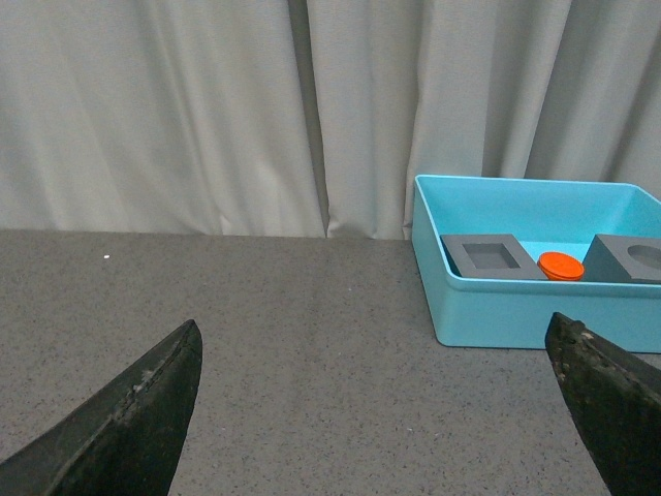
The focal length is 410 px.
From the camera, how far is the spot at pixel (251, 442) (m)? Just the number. 0.355
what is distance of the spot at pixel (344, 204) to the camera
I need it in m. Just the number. 0.588
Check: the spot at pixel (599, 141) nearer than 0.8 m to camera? yes
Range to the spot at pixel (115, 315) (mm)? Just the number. 485
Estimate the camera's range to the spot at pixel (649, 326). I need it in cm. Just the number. 42.2
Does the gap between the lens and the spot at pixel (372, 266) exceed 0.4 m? yes
